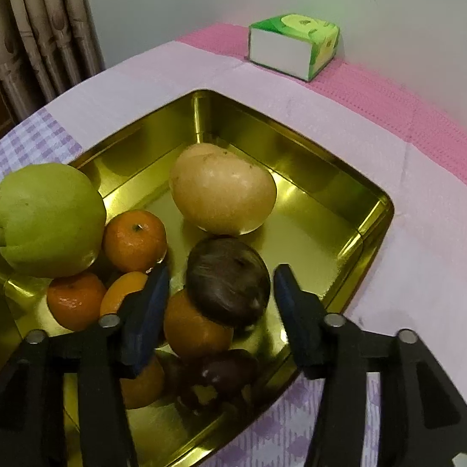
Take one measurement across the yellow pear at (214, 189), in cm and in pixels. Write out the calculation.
Real size ≈ 6.2 cm
Edge pixels: (169, 176), (273, 207)
Size in pixels = √((273 - 169)² + (207 - 176)²) = 109 px
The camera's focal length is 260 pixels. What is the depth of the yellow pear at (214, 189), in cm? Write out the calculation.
Depth = focal length · real size / size in pixels = 260 · 6.2 / 109 = 14.8 cm
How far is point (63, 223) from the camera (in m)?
0.109
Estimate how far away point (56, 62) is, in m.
0.748
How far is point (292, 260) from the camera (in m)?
0.167
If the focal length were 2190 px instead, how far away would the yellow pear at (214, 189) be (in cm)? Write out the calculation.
Depth = focal length · real size / size in pixels = 2190 · 6.2 / 109 = 124.6 cm
